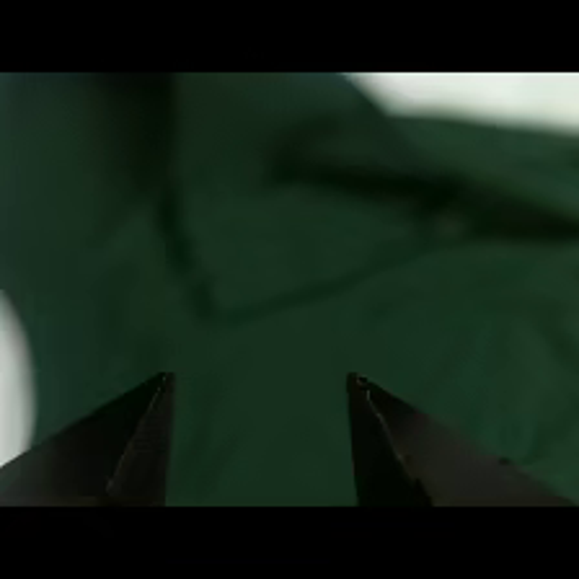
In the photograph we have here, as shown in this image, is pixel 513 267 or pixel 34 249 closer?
pixel 34 249

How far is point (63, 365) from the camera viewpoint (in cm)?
28.3

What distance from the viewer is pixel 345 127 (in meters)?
0.335

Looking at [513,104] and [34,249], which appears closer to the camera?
[34,249]

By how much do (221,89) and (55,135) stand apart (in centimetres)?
8.3

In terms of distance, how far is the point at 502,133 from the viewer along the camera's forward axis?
381mm

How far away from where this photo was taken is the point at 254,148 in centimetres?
31.7

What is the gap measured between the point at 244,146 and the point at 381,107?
8.5 cm

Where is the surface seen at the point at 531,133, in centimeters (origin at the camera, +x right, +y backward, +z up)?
(16.4, -39.0, 10.5)

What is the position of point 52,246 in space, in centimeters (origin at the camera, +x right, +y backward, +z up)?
(-9.6, -27.5, 2.3)

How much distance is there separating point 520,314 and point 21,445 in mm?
295

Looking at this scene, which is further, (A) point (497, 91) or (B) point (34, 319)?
(A) point (497, 91)

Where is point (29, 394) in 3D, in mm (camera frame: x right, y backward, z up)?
(-108, -279, -43)

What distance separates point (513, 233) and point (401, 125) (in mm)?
103

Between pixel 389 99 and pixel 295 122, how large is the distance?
61mm

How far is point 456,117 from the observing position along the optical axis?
366mm

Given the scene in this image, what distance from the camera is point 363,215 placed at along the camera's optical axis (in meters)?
0.352

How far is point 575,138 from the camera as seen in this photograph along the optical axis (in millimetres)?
403

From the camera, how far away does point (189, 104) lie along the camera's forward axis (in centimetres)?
29.7

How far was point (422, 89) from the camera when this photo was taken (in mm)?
356

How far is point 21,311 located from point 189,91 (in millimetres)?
128
